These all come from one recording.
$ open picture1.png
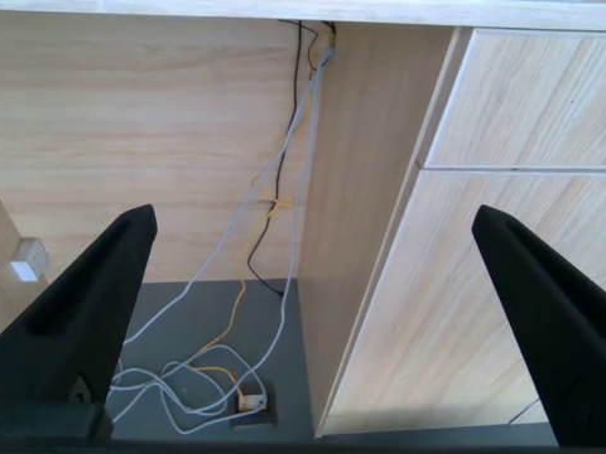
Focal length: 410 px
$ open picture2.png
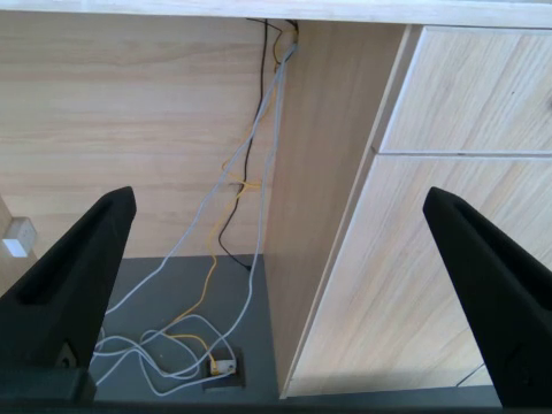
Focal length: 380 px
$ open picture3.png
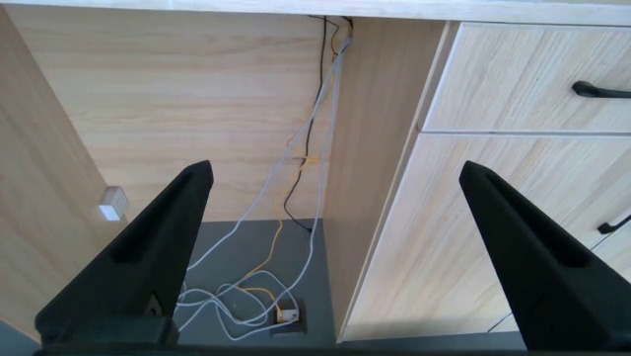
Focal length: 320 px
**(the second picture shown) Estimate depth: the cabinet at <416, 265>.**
557 millimeters.

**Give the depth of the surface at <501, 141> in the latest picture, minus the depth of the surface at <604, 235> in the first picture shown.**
-84 millimeters.

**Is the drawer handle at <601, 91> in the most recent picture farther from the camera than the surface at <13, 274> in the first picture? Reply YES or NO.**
NO.

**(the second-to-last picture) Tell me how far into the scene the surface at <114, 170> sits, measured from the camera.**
984 millimeters.

